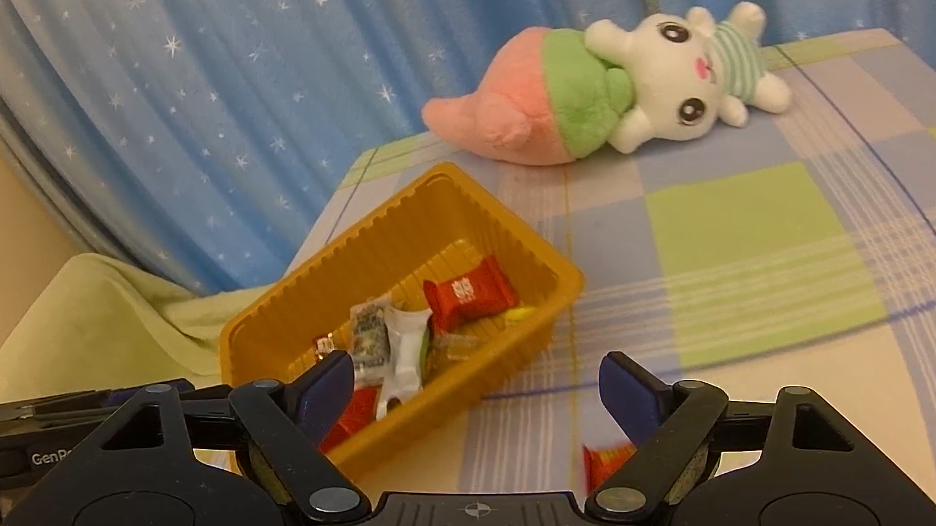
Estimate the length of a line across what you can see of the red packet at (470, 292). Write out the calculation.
Physical span: about 6.3 cm
Edges: (431, 308), (507, 279)
Apparent span = sqrt((507 - 431)^2 + (308 - 279)^2) = 81 px
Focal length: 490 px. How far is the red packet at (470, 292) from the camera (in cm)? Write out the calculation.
Distance from the camera = focal length * physical span / apparent span = 490 * 6.3 / 81 = 38.1 cm
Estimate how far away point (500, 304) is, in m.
0.372
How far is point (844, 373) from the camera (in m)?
0.223
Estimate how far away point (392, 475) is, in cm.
31.4
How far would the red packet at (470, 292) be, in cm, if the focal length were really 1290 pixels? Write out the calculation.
Distance from the camera = focal length * physical span / apparent span = 1290 * 6.3 / 81 = 100.3 cm
